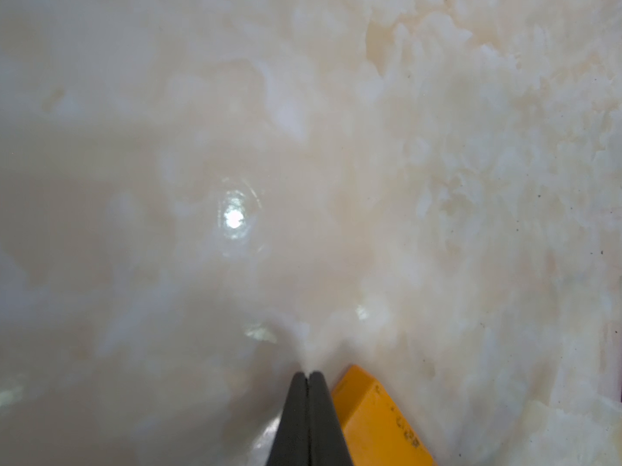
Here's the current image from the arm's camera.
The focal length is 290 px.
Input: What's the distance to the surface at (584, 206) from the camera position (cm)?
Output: Around 21 cm.
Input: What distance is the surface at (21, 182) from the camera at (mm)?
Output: Around 67 mm.
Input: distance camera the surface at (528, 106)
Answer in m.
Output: Around 0.17 m.
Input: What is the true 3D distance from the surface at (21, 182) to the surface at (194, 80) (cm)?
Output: Around 5 cm.
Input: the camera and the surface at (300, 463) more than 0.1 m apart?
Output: No.
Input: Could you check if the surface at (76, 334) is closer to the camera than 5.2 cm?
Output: No.
